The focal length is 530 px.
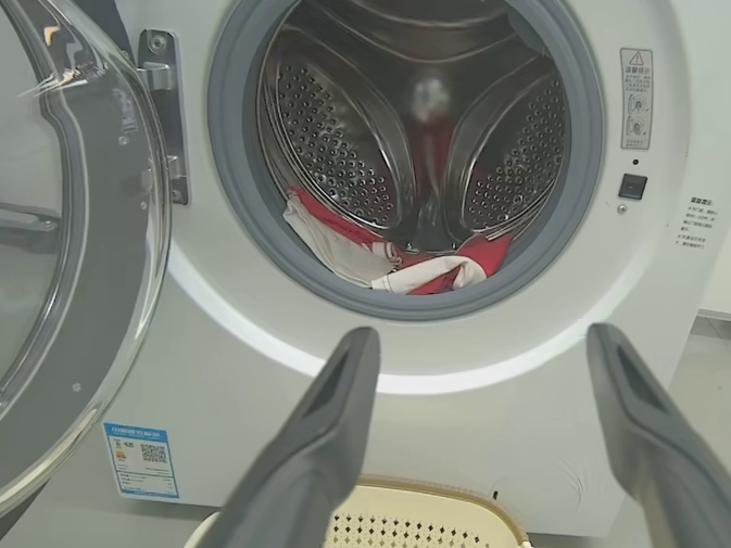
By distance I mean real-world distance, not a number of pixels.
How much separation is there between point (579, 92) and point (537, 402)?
0.315 m

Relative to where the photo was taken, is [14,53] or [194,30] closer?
[14,53]

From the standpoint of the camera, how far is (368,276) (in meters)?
0.506

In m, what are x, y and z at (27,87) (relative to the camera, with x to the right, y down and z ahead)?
(-0.176, -0.099, 0.315)

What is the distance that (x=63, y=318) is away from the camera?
14.35 inches

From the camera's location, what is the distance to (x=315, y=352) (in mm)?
535

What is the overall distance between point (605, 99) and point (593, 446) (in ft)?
1.234

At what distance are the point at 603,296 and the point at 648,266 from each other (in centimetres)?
5.0

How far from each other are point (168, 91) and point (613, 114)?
14.04 inches

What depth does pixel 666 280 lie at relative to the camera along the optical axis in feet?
1.444

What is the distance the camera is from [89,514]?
68.1 cm

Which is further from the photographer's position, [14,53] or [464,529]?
[464,529]

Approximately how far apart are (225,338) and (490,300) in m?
0.253

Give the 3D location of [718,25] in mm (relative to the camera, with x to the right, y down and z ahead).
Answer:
(257, -185, 344)

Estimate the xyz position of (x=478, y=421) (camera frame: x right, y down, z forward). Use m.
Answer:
(0.122, 0.161, 0.557)

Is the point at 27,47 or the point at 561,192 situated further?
the point at 561,192

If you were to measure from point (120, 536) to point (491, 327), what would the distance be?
50.0 cm

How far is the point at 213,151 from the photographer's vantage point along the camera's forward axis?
0.478 m

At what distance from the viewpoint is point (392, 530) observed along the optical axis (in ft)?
1.784

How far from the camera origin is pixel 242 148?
1.560 feet

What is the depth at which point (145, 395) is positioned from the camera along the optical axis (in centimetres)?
58.3
